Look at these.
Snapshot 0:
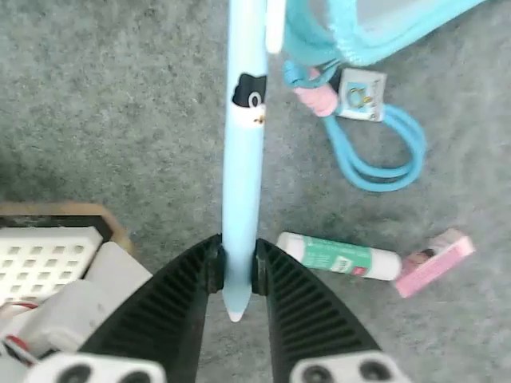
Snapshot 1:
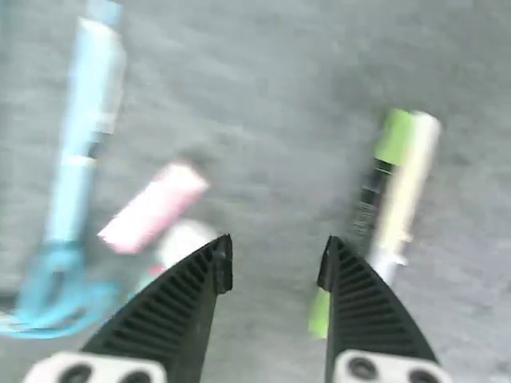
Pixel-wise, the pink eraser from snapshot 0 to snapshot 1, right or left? Left
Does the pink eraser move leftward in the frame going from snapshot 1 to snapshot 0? No
